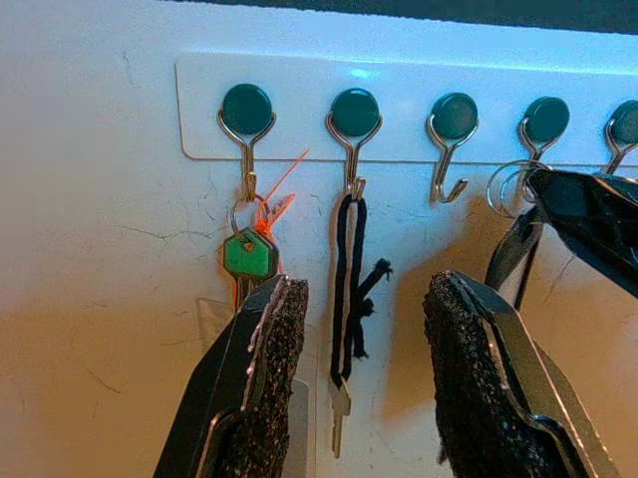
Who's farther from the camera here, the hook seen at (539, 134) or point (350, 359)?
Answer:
point (350, 359)
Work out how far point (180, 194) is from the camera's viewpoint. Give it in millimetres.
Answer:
128 millimetres
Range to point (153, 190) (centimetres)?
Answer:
12.7 centimetres
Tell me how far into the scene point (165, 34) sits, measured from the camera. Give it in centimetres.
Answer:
11.0 centimetres
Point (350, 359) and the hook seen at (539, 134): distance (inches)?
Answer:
4.1 inches
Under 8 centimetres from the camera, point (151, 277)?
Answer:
no
